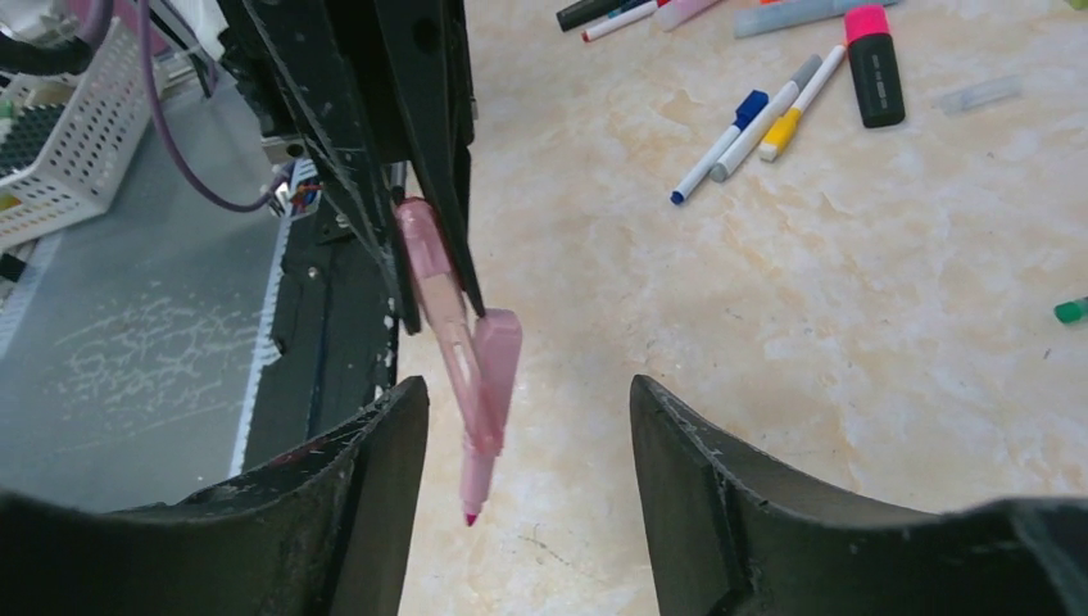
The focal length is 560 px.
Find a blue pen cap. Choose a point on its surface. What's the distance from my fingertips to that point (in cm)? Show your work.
Where the fingertips would meet: pixel (529, 388), depth ≈ 14.9 cm
Blue pen cap: pixel (757, 99), depth ≈ 38.8 cm
Forward = object depth − fingertip depth = 38.8 − 14.9 = 23.9 cm
Right of the fingertips ≈ 15.4 cm
Down from the fingertips ≈ -17.0 cm
Distance = √(forward² + right² + down²) = √(23.9² + 15.4² + (-17.0)²) = 33.1 cm
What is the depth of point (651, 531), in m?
0.121
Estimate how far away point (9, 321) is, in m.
0.603
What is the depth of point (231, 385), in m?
0.435
